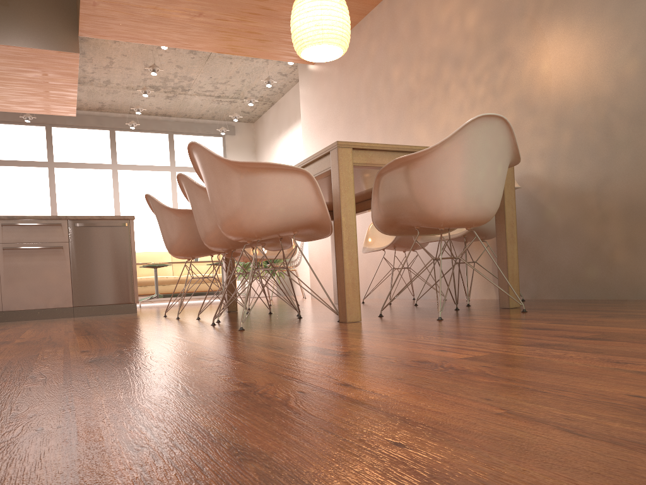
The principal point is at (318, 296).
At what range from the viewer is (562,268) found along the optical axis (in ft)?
11.5

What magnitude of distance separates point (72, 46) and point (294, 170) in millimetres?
4357

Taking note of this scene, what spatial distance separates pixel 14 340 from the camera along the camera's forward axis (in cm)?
256

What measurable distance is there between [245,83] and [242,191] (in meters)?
7.04

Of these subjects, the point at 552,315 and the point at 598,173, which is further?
the point at 598,173

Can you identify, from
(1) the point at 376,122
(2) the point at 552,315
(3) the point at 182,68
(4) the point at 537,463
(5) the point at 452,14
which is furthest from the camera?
(3) the point at 182,68

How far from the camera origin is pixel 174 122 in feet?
33.7

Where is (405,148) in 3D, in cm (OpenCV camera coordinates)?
(41, -70, 262)

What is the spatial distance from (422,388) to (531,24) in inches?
139

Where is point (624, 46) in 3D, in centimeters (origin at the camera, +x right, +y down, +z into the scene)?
(167, -137, 305)

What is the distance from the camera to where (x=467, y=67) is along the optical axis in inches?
166

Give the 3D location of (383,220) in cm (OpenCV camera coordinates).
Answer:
(32, -37, 275)

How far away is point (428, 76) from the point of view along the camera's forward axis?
4649mm

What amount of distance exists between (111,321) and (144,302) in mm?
6465

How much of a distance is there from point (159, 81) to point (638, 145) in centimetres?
732

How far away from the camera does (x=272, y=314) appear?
11.7ft

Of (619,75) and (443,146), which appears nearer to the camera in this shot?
(443,146)

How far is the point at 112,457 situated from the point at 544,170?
3557 millimetres

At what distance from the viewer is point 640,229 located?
303 centimetres

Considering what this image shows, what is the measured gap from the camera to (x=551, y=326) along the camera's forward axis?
1836 mm

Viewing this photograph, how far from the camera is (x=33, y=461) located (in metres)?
0.63

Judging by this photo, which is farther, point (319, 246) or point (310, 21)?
point (319, 246)

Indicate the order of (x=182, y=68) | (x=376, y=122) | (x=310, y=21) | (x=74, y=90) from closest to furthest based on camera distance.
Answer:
(x=310, y=21) < (x=376, y=122) < (x=74, y=90) < (x=182, y=68)
